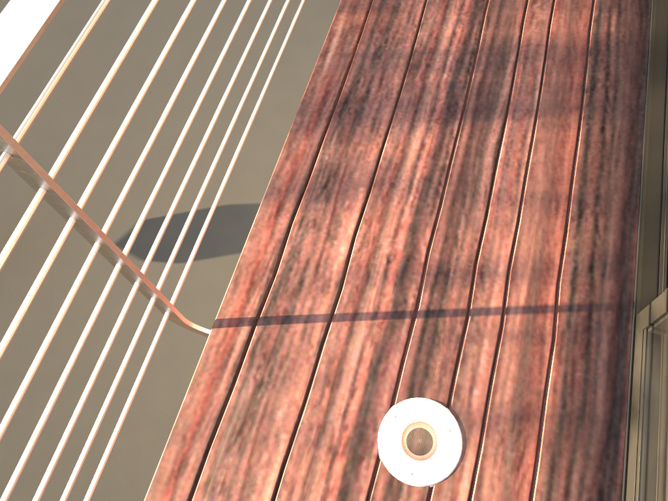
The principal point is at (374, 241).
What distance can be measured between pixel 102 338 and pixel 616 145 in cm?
1044

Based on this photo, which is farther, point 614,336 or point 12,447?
point 12,447

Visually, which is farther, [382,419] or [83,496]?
[83,496]

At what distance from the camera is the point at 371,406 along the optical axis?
48.1 inches

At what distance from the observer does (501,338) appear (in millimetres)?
1282

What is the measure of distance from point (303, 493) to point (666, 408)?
710 millimetres

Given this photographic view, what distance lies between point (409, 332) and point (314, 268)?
271 mm

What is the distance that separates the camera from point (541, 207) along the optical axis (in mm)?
1428

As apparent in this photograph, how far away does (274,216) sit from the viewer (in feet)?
4.69

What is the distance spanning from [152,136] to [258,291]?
1.51 ft

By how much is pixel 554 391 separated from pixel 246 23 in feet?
43.3

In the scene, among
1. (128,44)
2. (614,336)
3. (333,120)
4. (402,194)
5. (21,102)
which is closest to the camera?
(128,44)

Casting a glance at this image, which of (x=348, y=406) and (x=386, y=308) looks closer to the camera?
(x=348, y=406)

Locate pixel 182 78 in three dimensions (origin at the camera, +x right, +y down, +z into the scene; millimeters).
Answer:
(-357, -305, 1077)

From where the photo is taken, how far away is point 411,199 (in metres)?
1.45

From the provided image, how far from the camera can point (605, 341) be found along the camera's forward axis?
1.28 metres

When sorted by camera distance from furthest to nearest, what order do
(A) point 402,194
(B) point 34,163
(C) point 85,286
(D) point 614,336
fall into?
(C) point 85,286 → (A) point 402,194 → (D) point 614,336 → (B) point 34,163

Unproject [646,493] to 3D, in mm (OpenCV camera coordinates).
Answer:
(499, 461, 1057)

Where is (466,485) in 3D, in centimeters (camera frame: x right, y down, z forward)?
(18, 49, 115)

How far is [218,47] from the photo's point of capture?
41.6ft

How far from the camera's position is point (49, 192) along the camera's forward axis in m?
0.79

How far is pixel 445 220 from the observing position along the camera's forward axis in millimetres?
1418

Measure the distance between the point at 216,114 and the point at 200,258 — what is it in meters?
9.94
